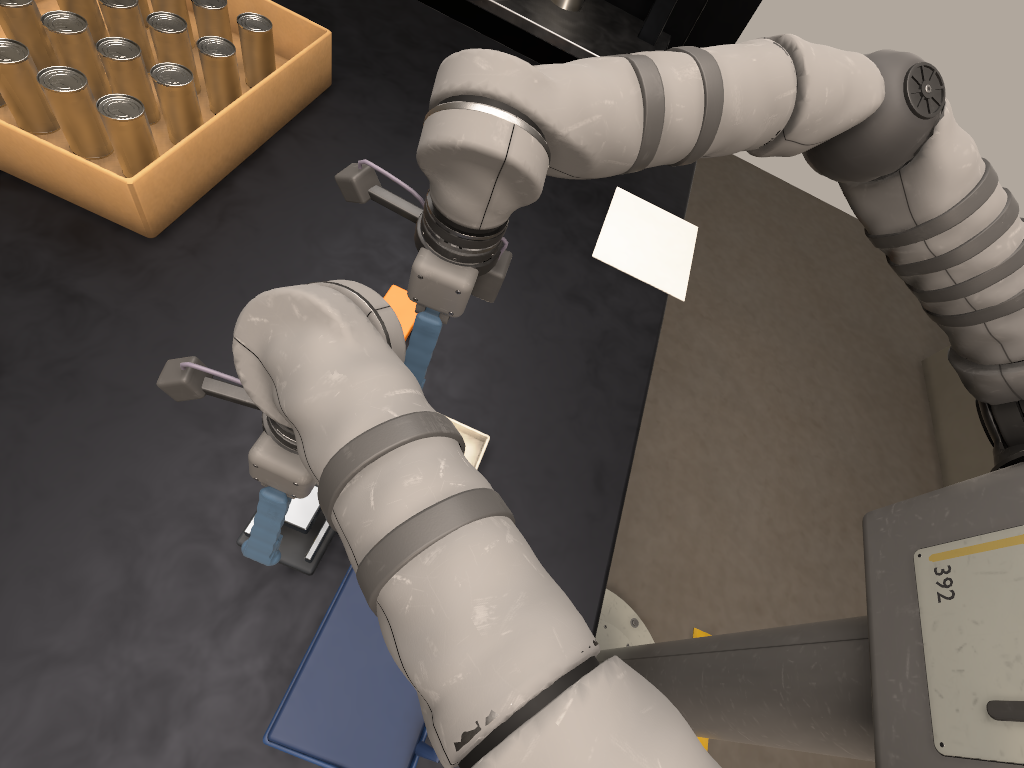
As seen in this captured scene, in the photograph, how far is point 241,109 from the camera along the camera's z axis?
30.68 inches

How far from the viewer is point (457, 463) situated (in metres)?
0.242

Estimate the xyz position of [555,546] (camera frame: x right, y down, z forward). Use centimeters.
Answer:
(5.7, 21.4, 67.8)

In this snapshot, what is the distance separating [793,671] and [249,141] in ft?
3.590

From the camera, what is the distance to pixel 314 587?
574 millimetres

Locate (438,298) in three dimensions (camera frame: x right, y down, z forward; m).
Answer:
(-0.057, -0.066, 0.398)

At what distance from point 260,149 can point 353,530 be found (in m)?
0.866

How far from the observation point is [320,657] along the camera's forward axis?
0.497m

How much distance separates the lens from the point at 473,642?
0.186m

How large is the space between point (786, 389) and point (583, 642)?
2325 millimetres

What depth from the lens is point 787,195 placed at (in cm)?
303.5

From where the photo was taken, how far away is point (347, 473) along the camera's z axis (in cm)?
23.0

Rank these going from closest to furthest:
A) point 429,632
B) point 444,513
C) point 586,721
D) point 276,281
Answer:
point 586,721 < point 429,632 < point 444,513 < point 276,281

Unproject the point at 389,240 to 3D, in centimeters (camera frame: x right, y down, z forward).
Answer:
(-20.3, -23.8, 85.2)

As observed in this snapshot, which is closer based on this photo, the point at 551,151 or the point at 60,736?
the point at 551,151

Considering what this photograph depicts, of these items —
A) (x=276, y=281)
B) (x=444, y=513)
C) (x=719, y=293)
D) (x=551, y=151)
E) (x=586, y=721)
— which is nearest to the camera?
(x=586, y=721)

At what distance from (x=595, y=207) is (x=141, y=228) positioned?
2.560 feet

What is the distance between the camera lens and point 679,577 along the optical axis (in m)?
1.638

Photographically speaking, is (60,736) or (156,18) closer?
(60,736)

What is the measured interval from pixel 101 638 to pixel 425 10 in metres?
1.378

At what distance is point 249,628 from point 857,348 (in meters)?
2.807

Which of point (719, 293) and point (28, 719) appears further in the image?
point (719, 293)

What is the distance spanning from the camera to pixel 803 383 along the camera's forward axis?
2264 mm
